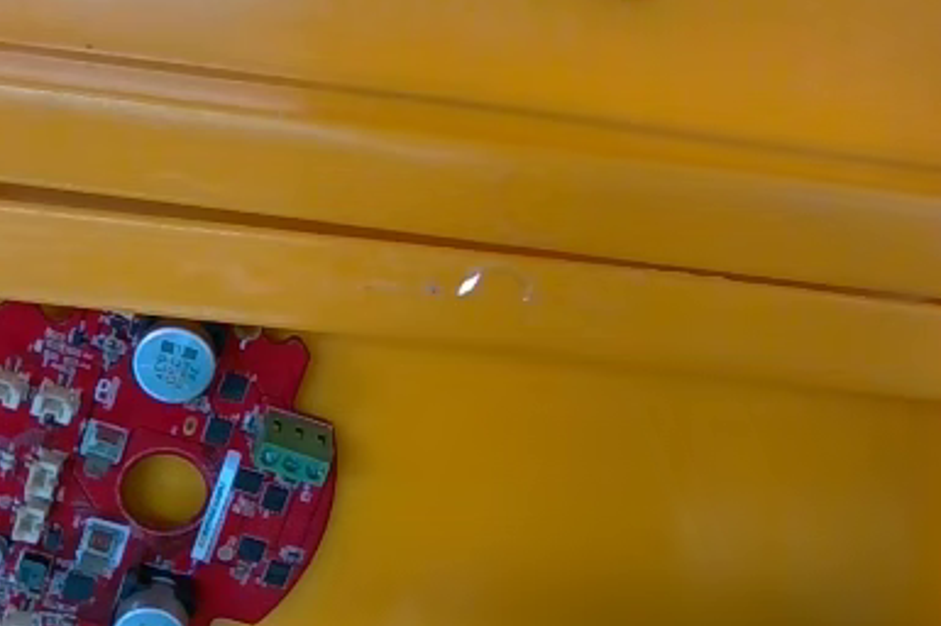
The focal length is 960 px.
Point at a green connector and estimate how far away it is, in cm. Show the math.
Location: (294, 448)
Edge pixels: (258, 440), (331, 461)
Size in pixels = √((331 - 258)² + (461 - 440)²) = 76 px
Real size ≈ 1.6 cm
Depth = focal length × real size / size in pixels = 960 × 1.6 / 76 = 20.2 cm
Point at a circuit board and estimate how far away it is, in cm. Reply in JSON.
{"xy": [25, 448], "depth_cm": 20.7}
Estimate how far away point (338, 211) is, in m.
0.14
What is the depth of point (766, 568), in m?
0.23
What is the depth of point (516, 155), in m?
0.14
